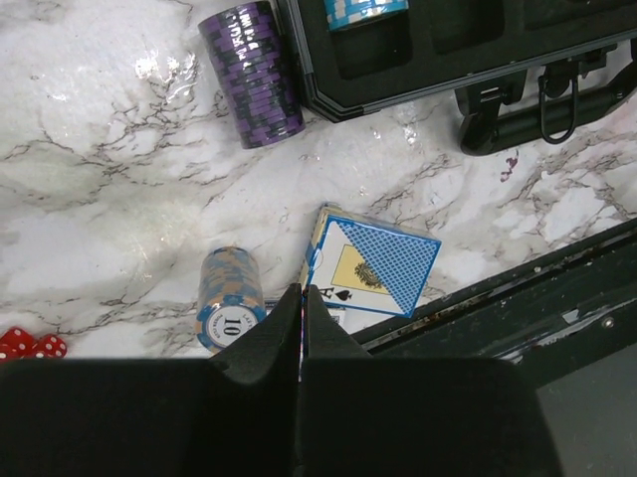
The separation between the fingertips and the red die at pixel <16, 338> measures 224 mm.
